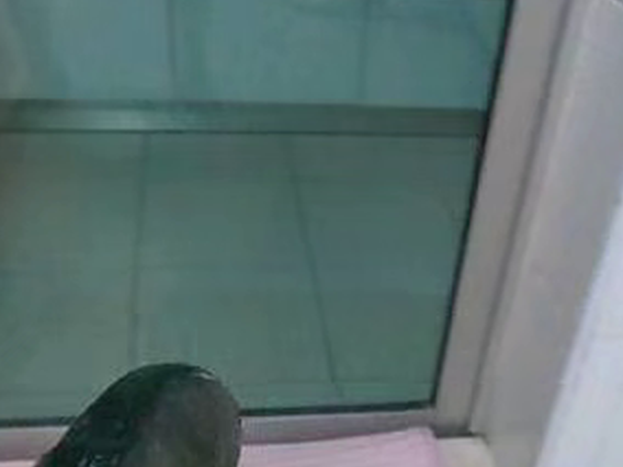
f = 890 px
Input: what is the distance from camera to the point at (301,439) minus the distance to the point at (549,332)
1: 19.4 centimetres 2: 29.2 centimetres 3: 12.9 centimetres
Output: 1
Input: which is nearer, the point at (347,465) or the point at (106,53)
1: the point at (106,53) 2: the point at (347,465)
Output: 1
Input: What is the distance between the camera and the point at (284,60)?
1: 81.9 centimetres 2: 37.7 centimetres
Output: 1
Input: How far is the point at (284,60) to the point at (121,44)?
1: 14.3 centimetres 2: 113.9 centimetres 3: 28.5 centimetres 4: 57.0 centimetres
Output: 1
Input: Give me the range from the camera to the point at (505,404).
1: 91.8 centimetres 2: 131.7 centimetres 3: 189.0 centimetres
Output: 1
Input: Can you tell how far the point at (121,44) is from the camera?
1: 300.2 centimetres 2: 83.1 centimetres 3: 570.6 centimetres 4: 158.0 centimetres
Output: 2
